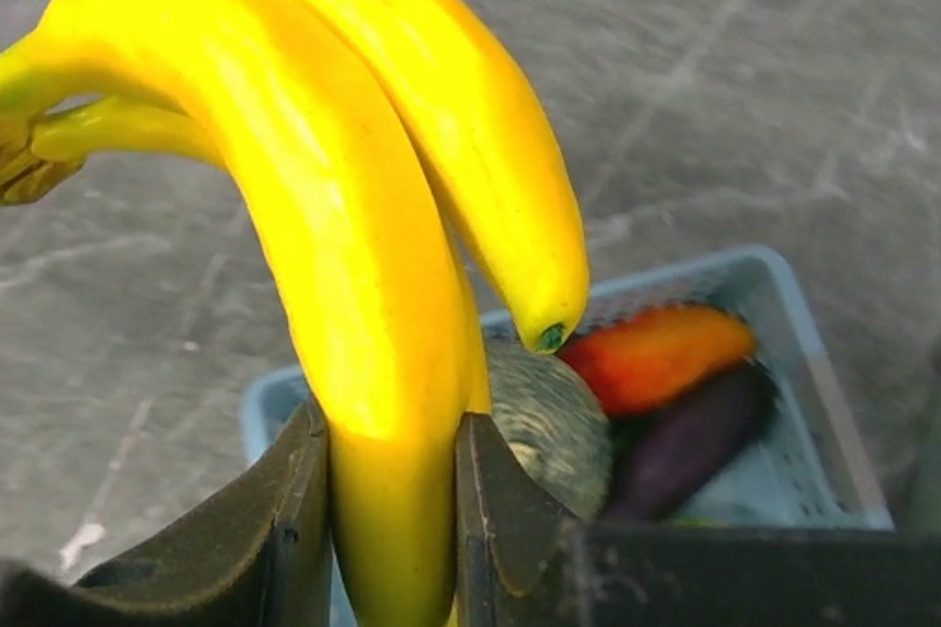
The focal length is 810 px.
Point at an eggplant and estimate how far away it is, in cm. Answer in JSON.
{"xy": [705, 426], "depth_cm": 43.6}
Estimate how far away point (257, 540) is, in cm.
8.3
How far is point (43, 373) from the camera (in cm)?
50.8
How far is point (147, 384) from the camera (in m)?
0.50
